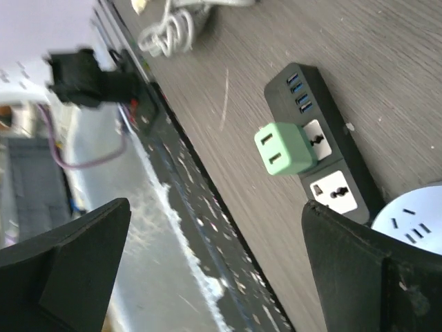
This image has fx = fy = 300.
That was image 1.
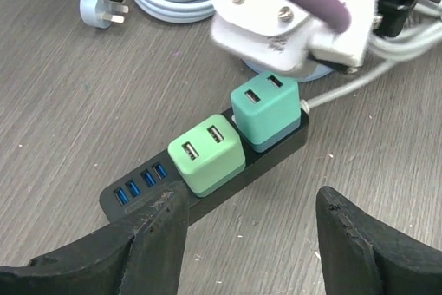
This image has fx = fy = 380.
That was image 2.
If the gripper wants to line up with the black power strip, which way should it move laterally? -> left
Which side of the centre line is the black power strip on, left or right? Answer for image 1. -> right
